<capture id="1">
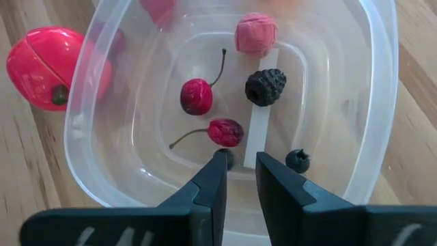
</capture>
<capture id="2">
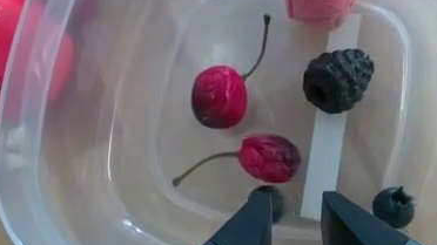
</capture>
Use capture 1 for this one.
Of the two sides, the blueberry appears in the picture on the right.
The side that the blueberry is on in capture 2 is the right.
